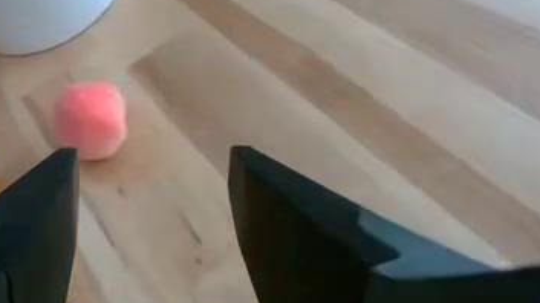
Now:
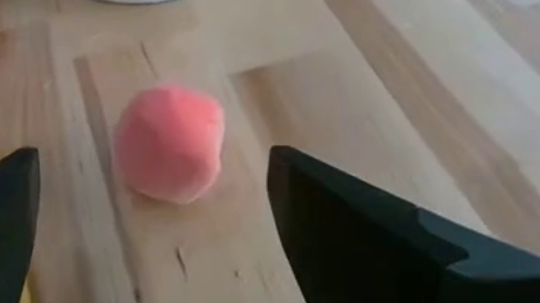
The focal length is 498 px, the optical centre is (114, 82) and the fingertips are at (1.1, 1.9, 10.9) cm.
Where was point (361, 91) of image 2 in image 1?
[213, 46]
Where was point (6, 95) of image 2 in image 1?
out of view
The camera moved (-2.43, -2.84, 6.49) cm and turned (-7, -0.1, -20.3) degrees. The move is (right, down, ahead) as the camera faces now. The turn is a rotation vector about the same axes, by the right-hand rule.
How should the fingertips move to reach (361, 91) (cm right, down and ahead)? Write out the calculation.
Match in image 1: (213, 46)
Lens distortion: small
Corrected for the turn = (213, 46) rotated by (7, 0.1, 20.3) degrees = (232, 23)
Parallax in x = 232 − 361 = -129 px
Pixels from centre = 232 − 114 = 118 px
Depth = (focal length × move right − pixels from centre × move ahead) ÷ parallax = (498 × (-2.43) − 118 × 6.49) ÷ (-129) = (-1210.14 − 765.82) ÷ (-129) = -1975.96 ÷ (-129) = 15.3 cm
Right of the camera = (x − centre x) × depth ÷ focal length = (361 − 114) × 15.3 ÷ 498 = 7.6 cm
Down from the camera = (y − centre y) × depth ÷ focal length = (91 − 82) × 15.3 ÷ 498 = 0.3 cm
From the fingertips = (right, down, depth) − fingertips = (7.6, 0.3, 15.3) − (1.1, 1.9, 10.9) = (6.5, -1.6, 4.4) cm
If I closed now, would that point be between the fingertips? no
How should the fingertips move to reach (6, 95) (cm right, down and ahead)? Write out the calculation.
Match in image 1: out of view, so can't triangulate
Depth ≈ 16.4 cm
Right of the camera = (x − centre x) × depth ÷ focal length = (6 − 114) × 16.4 ÷ 498 = -3.6 cm
Down from the camera = (y − centre y) × depth ÷ focal length = (95 − 82) × 16.4 ÷ 498 = 0.4 cm
From the fingertips = (right, down, depth) − fingertips = (-3.6, 0.4, 16.4) − (1.1, 1.9, 10.9) = (-4.7, -1.5, 5.5) cm
If I closed now, would that point be between the fingertips? no
